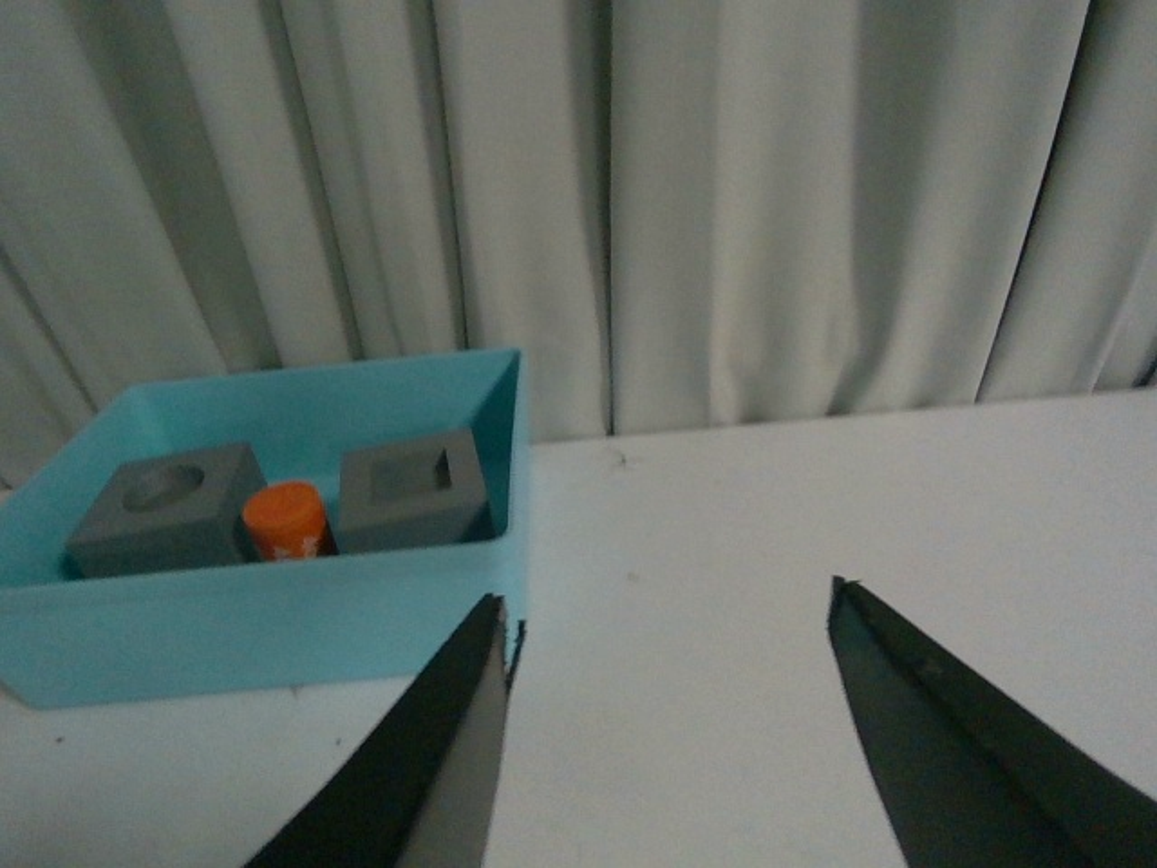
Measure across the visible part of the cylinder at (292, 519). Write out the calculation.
True size ≈ 4.7 cm
Edges: (245, 523), (326, 517)
Apparent size = sqrt((326 - 245)^2 + (523 - 517)^2) = 81 px
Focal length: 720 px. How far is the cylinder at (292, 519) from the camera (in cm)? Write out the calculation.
Depth = focal length * true size / apparent size = 720 * 4.7 / 81 = 41.8 cm
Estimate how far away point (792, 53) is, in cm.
46.3
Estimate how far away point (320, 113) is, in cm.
46.7
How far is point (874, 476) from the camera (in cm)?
56.6
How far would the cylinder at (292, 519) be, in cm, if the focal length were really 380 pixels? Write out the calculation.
Depth = focal length * true size / apparent size = 380 * 4.7 / 81 = 22.0 cm
